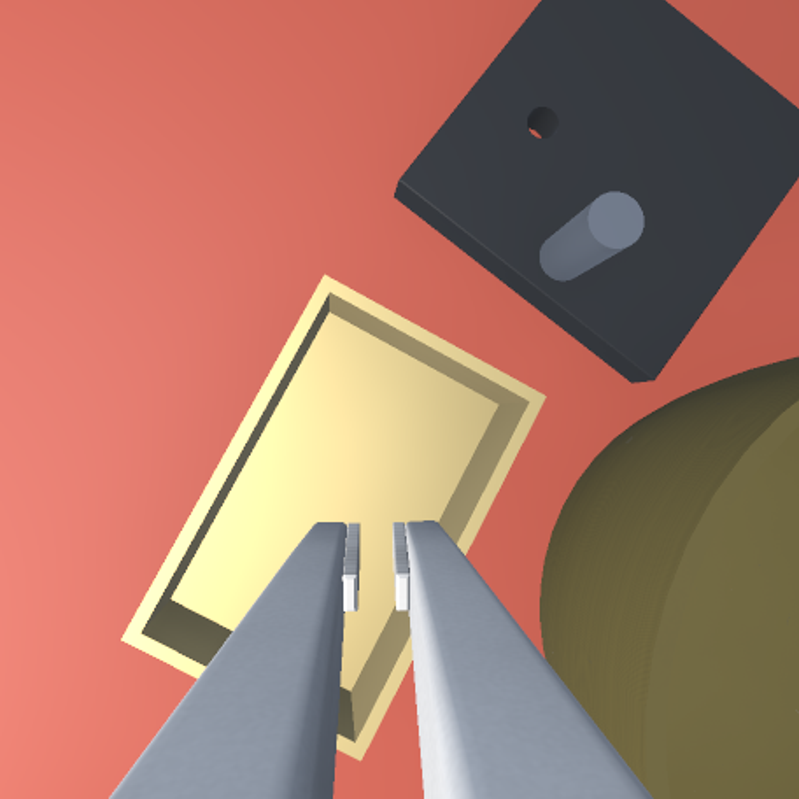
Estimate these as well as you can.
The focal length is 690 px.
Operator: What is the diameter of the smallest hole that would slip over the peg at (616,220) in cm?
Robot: 1.6
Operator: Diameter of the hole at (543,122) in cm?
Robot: 1.1
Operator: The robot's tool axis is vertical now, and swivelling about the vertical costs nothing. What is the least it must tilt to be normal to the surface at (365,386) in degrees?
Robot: 0
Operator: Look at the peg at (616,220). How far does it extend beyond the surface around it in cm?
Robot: 4.4
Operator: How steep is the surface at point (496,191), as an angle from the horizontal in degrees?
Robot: 0
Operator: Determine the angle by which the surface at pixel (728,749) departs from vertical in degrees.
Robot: 90
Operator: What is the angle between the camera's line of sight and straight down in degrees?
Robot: 6
